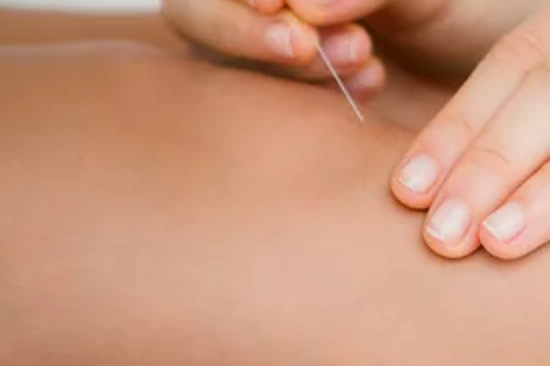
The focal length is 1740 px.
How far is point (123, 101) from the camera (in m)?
0.384
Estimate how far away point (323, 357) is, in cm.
35.9
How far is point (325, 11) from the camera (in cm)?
39.7
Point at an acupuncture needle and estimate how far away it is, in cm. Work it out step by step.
Pixel: (341, 83)
Edge pixels: (317, 43), (363, 121)
Apparent span = sqrt((363 - 317)**2 + (121 - 43)**2) = 91 px
Physical span ~ 2.1 cm
Depth = focal length * physical span / apparent span = 1740 * 2.1 / 91 = 40.2 cm
